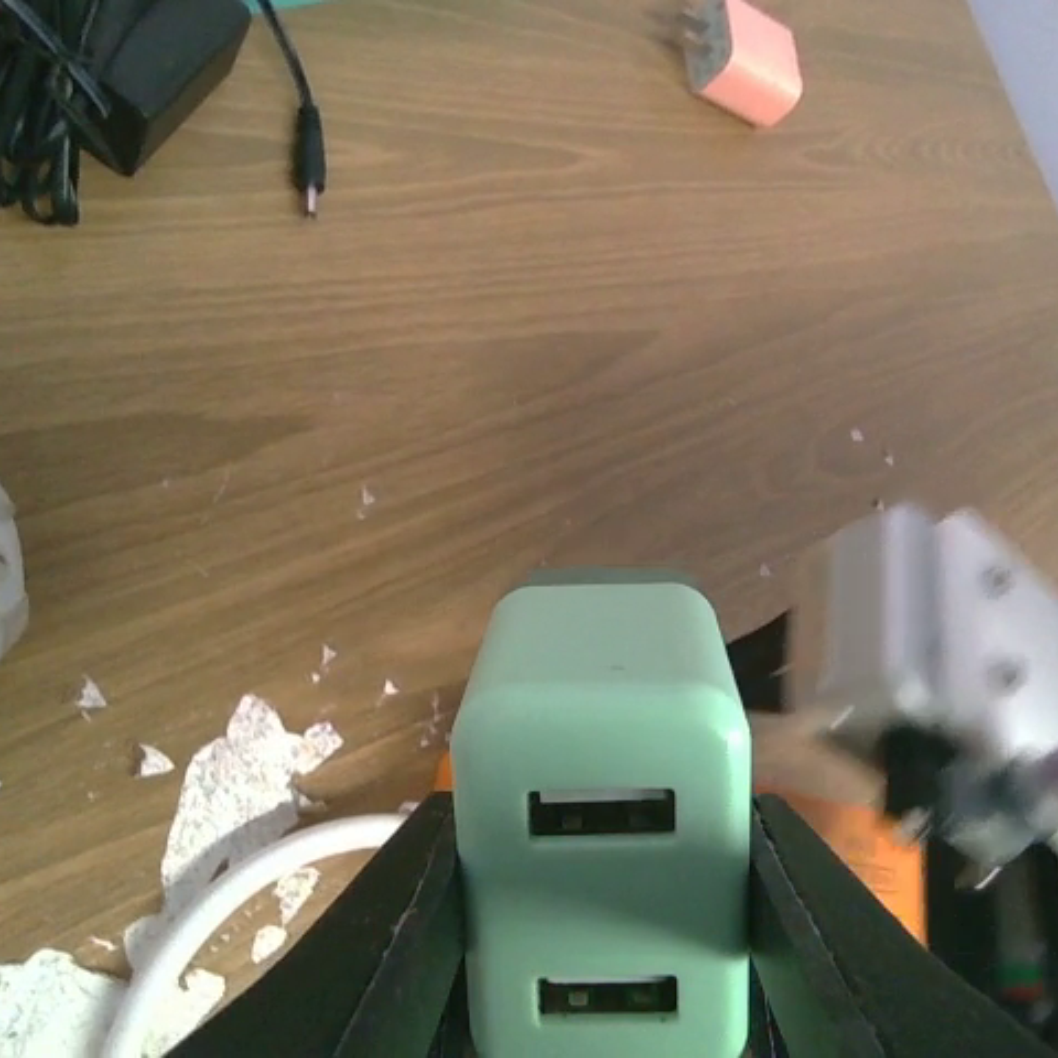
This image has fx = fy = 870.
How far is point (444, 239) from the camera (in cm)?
26.7
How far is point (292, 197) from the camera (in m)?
0.24
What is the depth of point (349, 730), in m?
0.21
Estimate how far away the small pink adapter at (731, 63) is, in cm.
38.0
